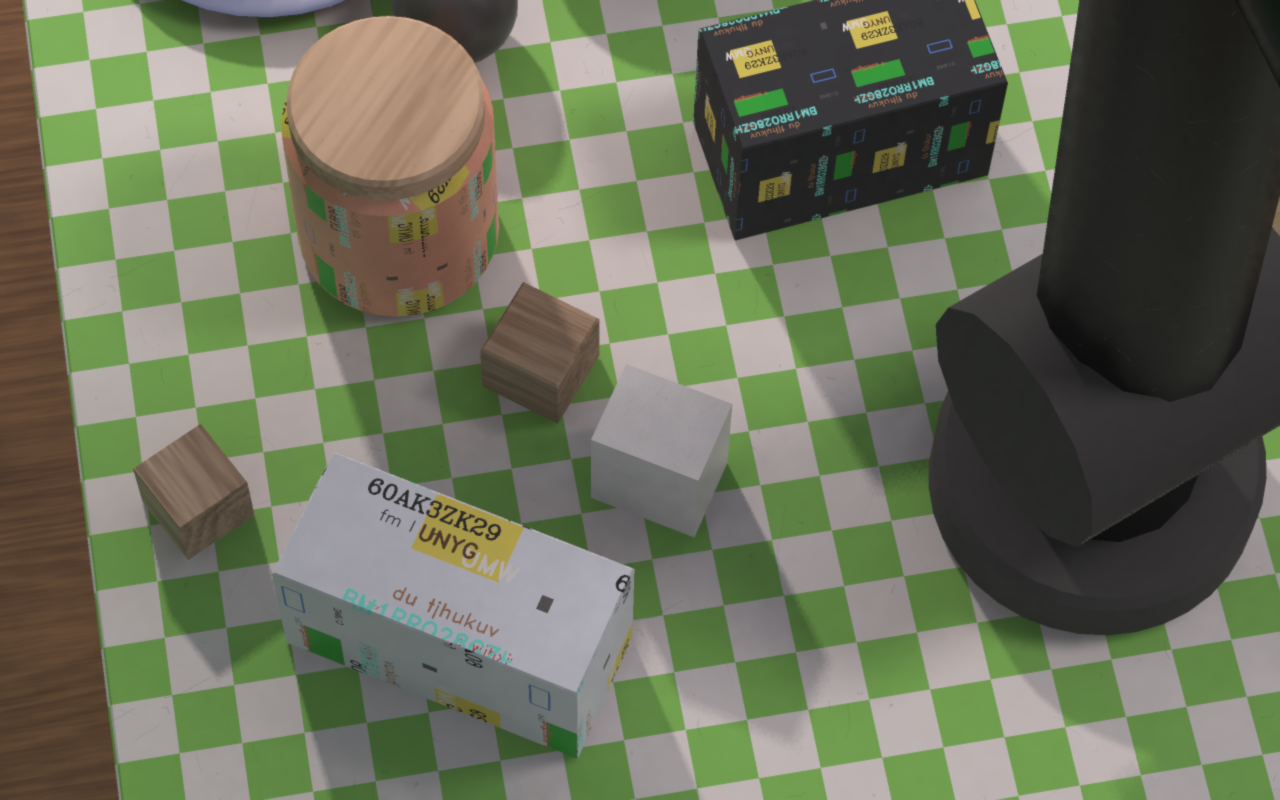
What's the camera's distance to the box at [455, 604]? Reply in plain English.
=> The z-distance from the camera to the box at [455, 604] is 1.37 m.
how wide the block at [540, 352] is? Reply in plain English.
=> The block at [540, 352] is roughly 0.05 m across.
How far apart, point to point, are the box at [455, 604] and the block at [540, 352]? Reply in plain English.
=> Straight-line distance, the box at [455, 604] to the block at [540, 352]: 0.14 m.
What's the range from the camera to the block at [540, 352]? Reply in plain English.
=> The range from the camera to the block at [540, 352] is 1.46 m.
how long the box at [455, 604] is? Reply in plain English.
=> At full length, the box at [455, 604] measures close to 0.15 m.
